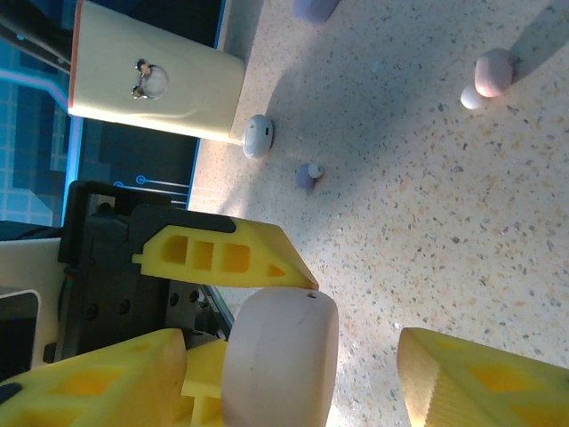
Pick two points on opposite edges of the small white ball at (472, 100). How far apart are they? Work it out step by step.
True span ≈ 1.1 cm
Edge pixels: (464, 90), (479, 108)
Span in pixels = √((479 - 464)² + (108 - 90)²) = 23 px
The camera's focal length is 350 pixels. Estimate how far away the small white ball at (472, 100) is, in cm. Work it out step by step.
Depth = focal length · true span / span in pixels = 350 · 1.1 / 23 = 16.7 cm
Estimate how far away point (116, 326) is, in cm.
14.4
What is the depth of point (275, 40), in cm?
40.1
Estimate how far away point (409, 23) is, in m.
0.219
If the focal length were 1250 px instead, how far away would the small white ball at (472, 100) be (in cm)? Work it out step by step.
Depth = focal length · true span / span in pixels = 1250 · 1.1 / 23 = 59.8 cm
